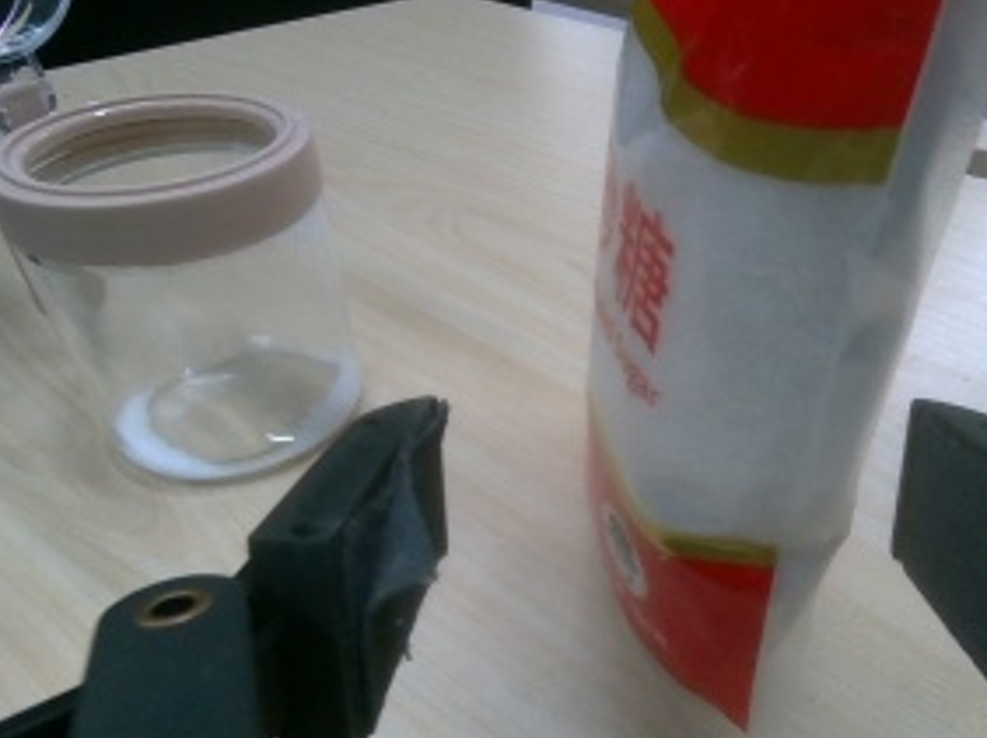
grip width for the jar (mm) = 73
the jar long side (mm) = 116
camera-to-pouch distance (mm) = 113
